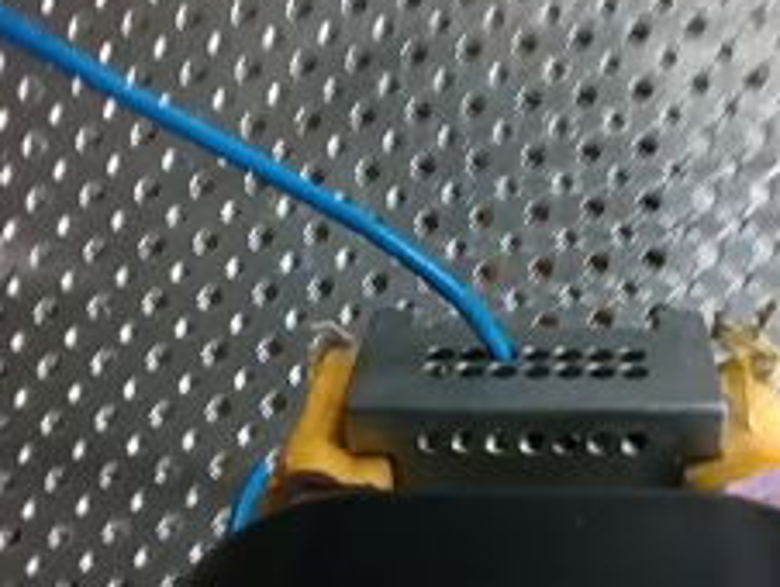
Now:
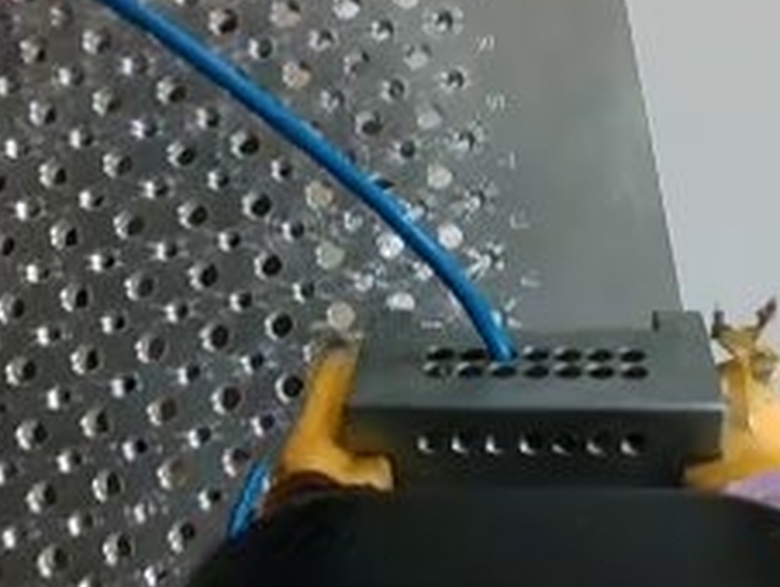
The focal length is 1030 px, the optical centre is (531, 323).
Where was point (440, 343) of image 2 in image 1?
on the gripper
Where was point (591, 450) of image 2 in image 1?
moved
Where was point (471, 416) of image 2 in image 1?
moved
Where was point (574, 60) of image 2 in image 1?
out of view
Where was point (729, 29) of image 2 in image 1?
out of view
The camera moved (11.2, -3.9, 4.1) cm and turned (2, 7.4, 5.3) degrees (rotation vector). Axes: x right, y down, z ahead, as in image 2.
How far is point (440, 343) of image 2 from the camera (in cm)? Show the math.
Match in image 1: it moves with the camera, so can't triangulate
Depth by eye ≈ 12.7 cm
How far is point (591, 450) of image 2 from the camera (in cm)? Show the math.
Match in image 1: it moved, so can't triangulate
Depth by eye ≈ 11.7 cm
